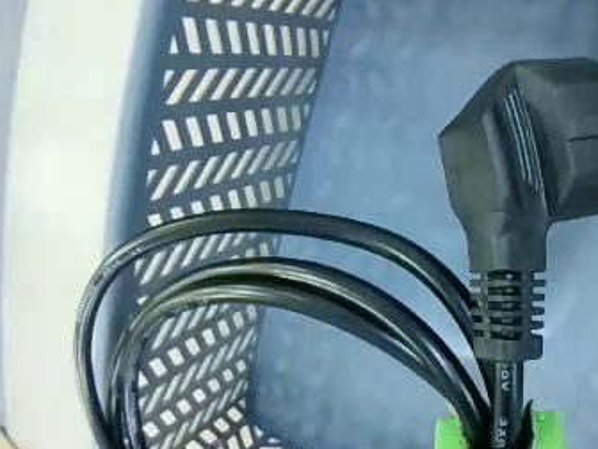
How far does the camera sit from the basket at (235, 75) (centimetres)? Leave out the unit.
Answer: 24.3
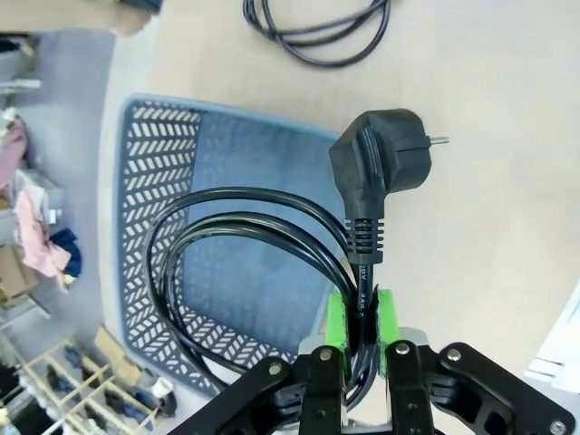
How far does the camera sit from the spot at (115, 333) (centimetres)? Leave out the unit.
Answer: 213.8
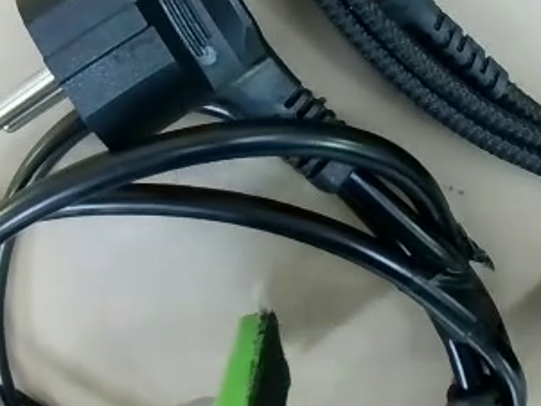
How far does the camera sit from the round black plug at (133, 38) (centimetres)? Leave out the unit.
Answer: 10.3
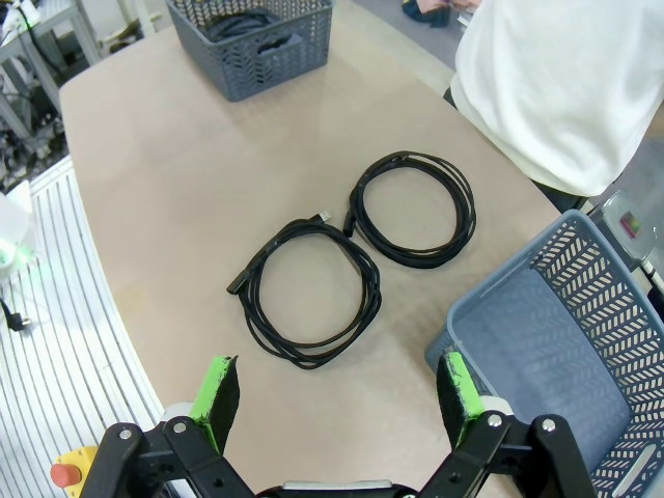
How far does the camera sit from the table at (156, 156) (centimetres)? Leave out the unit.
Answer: 53.1
